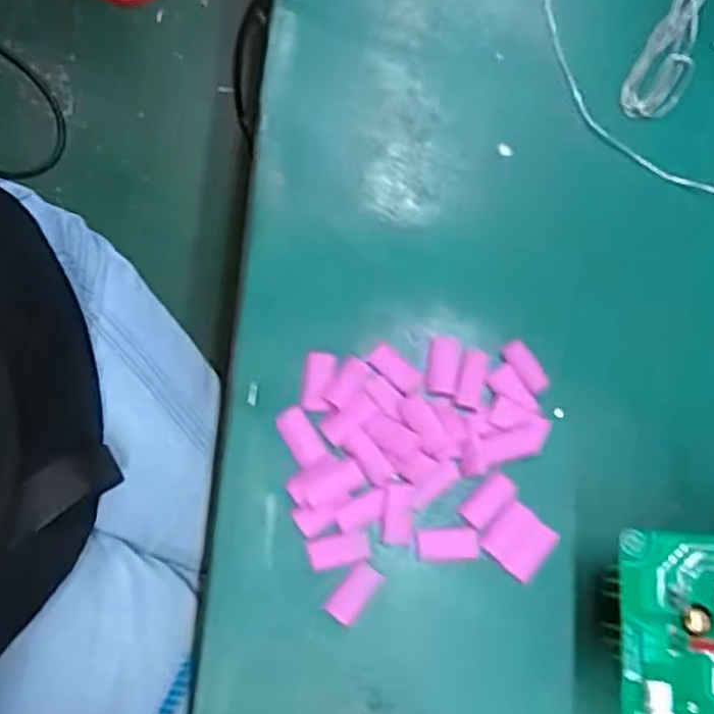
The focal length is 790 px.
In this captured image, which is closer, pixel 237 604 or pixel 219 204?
pixel 237 604

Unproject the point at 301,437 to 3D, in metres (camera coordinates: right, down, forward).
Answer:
(-0.024, 0.034, 0.333)

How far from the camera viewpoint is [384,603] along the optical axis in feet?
1.06

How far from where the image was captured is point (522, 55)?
38.5cm

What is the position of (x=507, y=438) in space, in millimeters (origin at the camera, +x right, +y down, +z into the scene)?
(63, 35, 336)

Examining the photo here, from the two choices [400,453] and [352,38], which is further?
[352,38]

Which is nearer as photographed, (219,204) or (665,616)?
(665,616)

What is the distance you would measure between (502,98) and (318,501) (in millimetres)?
207

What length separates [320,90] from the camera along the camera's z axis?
377 mm

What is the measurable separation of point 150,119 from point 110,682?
958 millimetres

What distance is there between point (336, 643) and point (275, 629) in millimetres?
25

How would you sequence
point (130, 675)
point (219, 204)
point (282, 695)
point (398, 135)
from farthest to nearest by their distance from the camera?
1. point (219, 204)
2. point (130, 675)
3. point (398, 135)
4. point (282, 695)

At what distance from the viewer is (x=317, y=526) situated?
32.5cm

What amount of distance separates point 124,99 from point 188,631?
0.96 meters

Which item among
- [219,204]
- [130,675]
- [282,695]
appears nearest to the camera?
[282,695]

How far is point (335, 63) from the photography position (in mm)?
382

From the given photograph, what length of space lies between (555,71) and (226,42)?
3.162 feet

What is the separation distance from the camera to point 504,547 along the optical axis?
328 mm

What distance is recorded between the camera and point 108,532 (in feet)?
1.65

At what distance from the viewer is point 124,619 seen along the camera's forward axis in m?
0.47

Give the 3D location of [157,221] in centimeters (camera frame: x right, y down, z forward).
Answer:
(-31.4, -21.0, 122.3)

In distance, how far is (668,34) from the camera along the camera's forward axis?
388 mm
